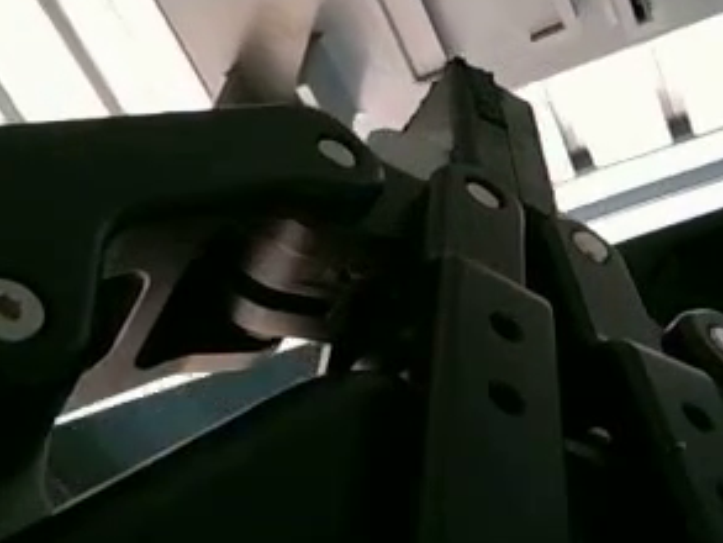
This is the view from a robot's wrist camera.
### Which is the more faraway one, the surface at (x=250, y=208) or the surface at (x=521, y=62)?
the surface at (x=521, y=62)

### I need to know which is nearer the camera, the surface at (x=267, y=220) or the surface at (x=603, y=220).
the surface at (x=267, y=220)

### Now determine: the surface at (x=307, y=475) or the surface at (x=48, y=72), which is farther from the camera?
the surface at (x=48, y=72)

### distance from camera to the surface at (x=206, y=77)? Report lengths in centimeters.
36.6 cm

### Give me the direct distance from the surface at (x=206, y=77) to the surface at (x=48, y=72). Report lengths in centimeters.
6.2 cm

